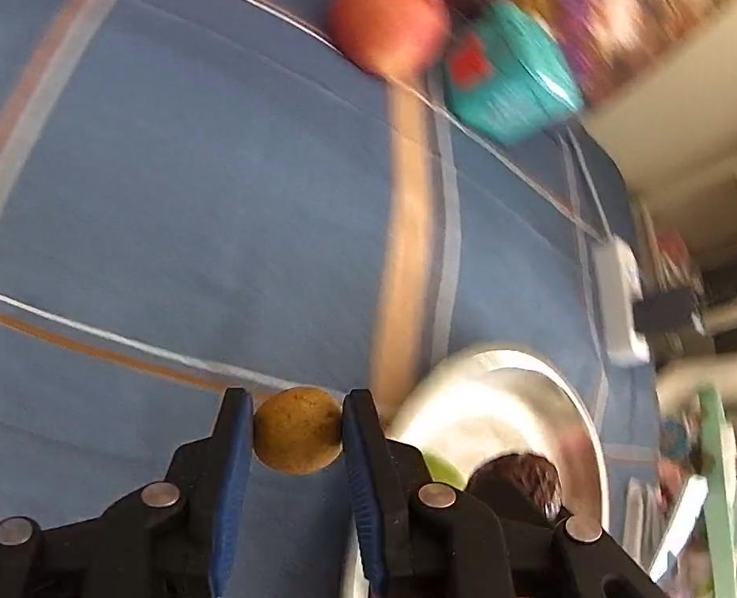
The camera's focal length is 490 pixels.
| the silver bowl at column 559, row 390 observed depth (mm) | 308 |
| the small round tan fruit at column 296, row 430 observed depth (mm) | 120 |
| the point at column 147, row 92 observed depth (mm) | 210 |
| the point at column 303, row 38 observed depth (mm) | 298 |
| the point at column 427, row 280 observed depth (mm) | 297 |
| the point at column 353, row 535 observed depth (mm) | 218 |
